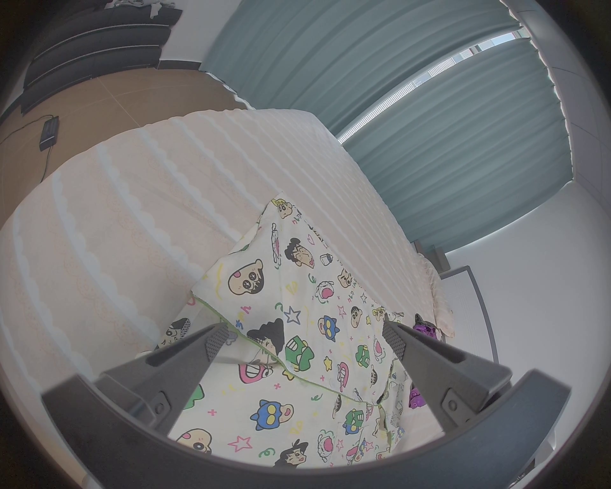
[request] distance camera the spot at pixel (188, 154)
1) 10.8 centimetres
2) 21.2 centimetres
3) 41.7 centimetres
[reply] 2
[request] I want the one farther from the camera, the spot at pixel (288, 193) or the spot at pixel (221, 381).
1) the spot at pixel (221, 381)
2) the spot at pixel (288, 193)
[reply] 2
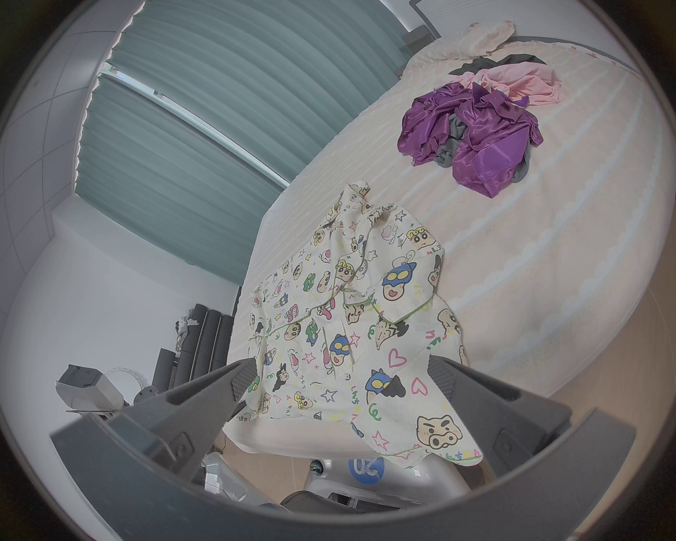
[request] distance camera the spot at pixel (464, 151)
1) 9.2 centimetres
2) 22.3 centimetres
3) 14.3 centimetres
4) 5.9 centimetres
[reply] 2
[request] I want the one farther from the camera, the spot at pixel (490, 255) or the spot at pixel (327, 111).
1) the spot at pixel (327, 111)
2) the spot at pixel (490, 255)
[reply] 1
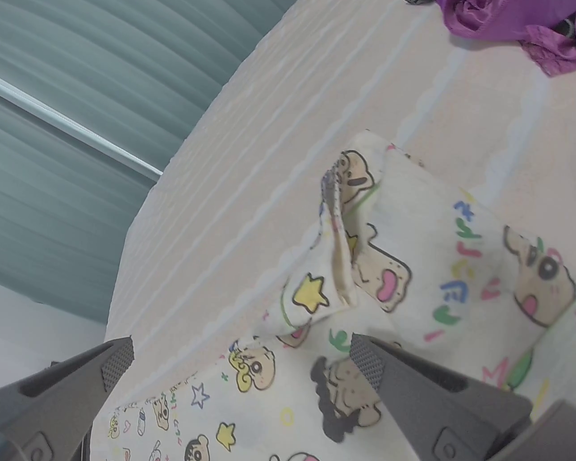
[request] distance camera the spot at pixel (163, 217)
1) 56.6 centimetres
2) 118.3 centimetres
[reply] 1
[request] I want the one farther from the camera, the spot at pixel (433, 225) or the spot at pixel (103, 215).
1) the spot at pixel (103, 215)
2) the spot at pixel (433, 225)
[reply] 1
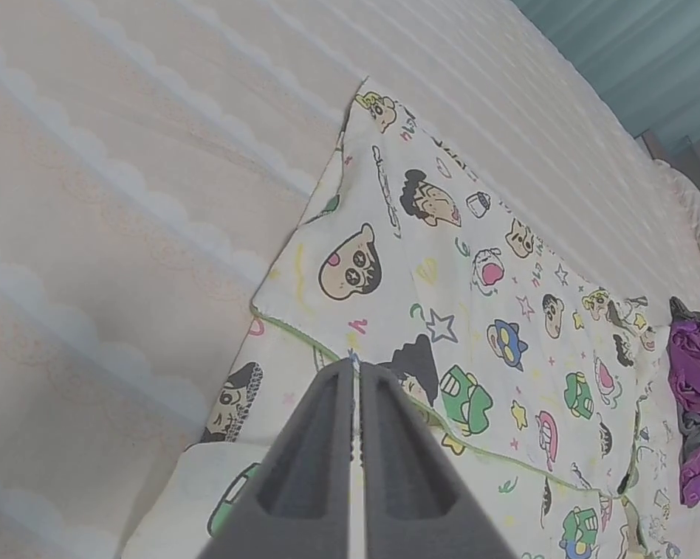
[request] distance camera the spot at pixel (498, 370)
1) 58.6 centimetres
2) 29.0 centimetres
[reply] 2
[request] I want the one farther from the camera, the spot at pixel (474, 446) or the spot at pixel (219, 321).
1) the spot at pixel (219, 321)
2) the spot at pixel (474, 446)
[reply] 2
